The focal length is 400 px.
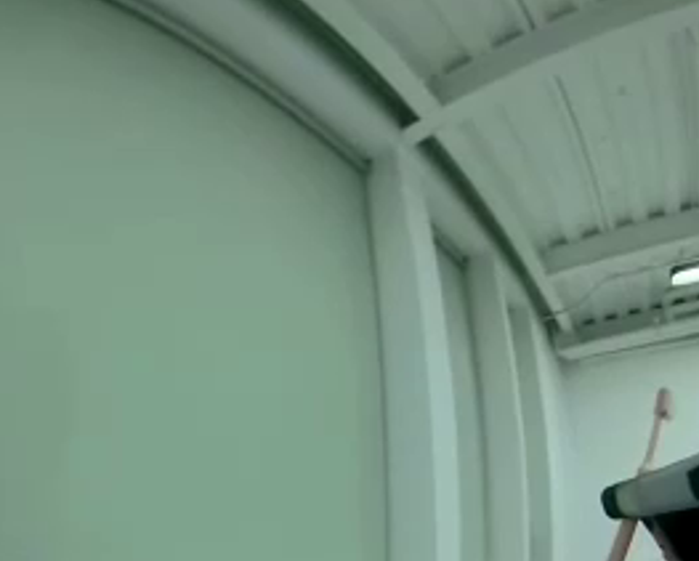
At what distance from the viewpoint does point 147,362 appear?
0.67 m

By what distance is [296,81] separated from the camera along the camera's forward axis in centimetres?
147.8

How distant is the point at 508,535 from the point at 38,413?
82.09 inches

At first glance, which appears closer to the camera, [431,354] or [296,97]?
[431,354]

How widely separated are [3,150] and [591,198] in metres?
2.92

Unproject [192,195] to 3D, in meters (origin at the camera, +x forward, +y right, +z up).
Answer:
(0.954, -0.360, 0.219)

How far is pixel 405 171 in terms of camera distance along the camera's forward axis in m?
1.79

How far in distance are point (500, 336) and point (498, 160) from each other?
93.5 centimetres

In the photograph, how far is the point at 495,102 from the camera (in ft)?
5.83

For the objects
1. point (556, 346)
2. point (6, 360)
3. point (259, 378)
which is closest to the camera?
point (6, 360)

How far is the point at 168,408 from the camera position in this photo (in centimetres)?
66.9

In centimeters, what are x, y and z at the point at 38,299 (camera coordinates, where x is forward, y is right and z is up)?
(55.6, -50.5, 0.5)

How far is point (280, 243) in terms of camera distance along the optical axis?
3.815 ft

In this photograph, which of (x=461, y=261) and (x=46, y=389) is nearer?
(x=46, y=389)

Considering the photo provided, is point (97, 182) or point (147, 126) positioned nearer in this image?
point (97, 182)

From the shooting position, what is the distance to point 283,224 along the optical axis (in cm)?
121.0

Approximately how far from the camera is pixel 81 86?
816 mm

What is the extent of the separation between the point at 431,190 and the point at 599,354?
306.9 centimetres

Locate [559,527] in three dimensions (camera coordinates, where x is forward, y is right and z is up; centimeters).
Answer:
(244.4, 159.8, -158.7)

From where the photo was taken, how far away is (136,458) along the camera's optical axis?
22.58 inches

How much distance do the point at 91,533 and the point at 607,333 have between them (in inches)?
173.84

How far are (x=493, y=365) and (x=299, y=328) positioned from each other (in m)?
1.47

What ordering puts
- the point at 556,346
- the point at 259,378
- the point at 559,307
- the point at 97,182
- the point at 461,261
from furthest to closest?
the point at 556,346 > the point at 559,307 > the point at 461,261 > the point at 259,378 > the point at 97,182
